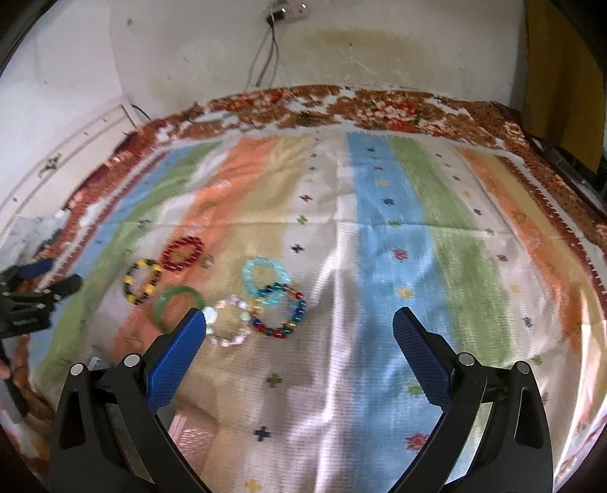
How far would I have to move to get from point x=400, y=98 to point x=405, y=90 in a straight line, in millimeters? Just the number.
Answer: 101
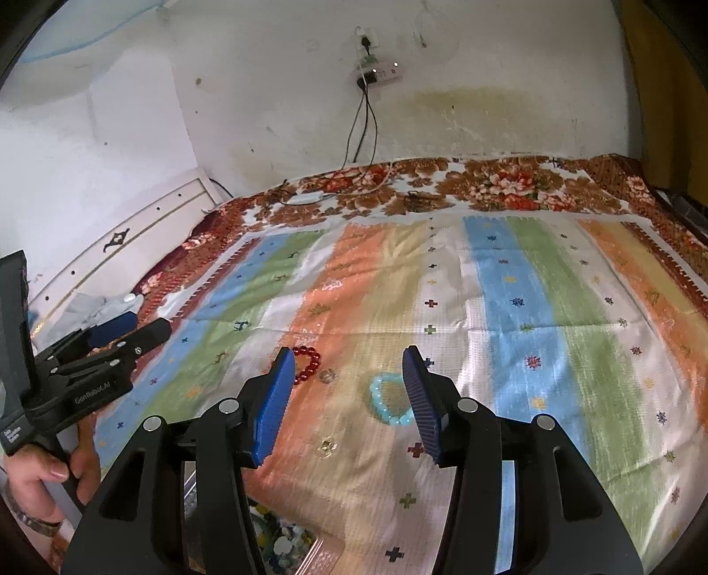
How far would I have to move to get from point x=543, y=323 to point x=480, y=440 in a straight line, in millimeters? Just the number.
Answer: 358
